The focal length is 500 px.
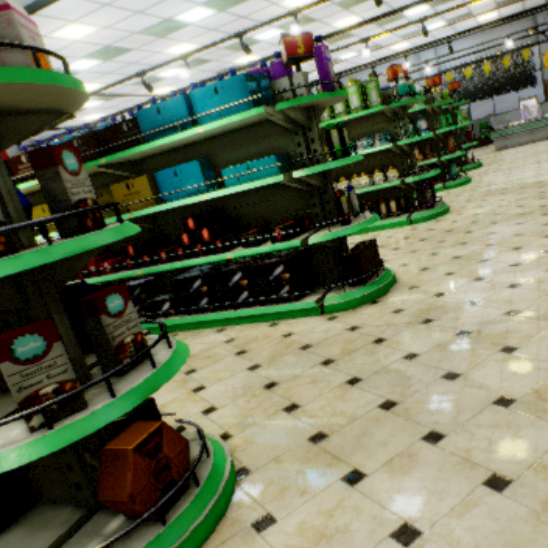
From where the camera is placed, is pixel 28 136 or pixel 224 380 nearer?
pixel 28 136

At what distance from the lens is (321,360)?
3.64 m

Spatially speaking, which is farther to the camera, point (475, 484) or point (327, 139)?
point (327, 139)

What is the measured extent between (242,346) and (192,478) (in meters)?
2.16

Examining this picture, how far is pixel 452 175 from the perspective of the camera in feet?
37.2

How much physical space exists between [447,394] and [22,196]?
7.73 ft

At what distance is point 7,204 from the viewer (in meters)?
2.03

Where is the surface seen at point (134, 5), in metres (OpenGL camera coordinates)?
(-2.60, 5.13, -10.16)

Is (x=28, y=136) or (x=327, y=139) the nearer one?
(x=28, y=136)

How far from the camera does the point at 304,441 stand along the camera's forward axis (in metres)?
2.63

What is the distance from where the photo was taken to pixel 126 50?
508 inches

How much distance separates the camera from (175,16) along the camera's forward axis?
11.3 metres

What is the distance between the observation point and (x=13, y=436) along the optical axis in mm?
1845

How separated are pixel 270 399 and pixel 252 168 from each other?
2.40 metres

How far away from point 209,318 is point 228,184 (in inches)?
54.8

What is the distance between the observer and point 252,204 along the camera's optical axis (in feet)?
17.6

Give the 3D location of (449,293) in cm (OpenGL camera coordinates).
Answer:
(157, -18, -427)

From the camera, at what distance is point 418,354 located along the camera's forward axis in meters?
3.26

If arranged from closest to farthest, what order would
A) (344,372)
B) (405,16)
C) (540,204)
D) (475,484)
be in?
(475,484), (344,372), (540,204), (405,16)

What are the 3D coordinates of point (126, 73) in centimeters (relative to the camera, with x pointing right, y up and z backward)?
(-411, 569, -1512)

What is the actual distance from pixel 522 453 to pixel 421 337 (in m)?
1.55

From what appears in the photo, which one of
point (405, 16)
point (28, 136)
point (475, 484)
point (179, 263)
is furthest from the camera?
point (405, 16)

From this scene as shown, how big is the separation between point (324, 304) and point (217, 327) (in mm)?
1268
